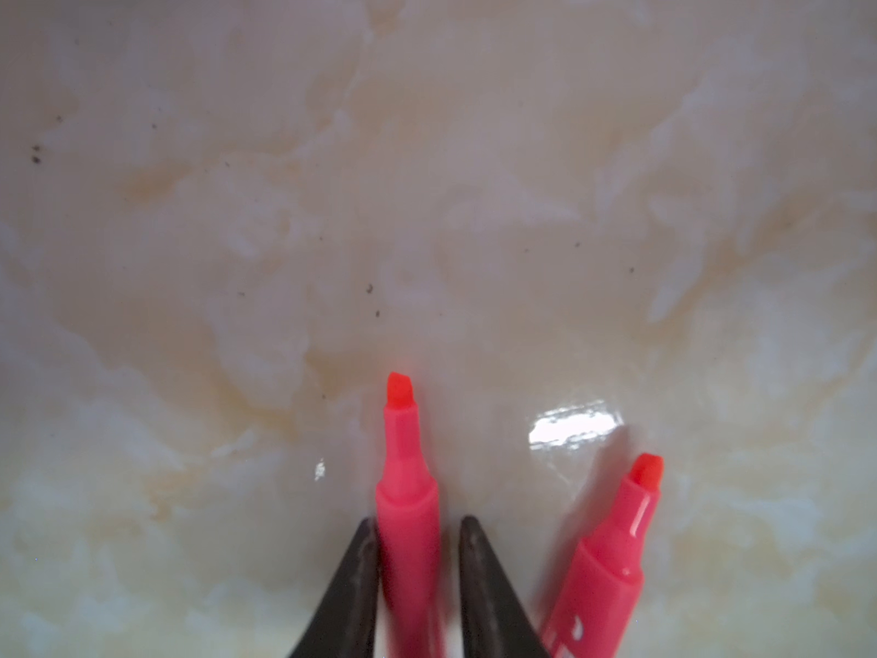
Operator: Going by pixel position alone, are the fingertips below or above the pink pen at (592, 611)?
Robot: above
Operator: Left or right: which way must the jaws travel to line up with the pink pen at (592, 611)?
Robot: right
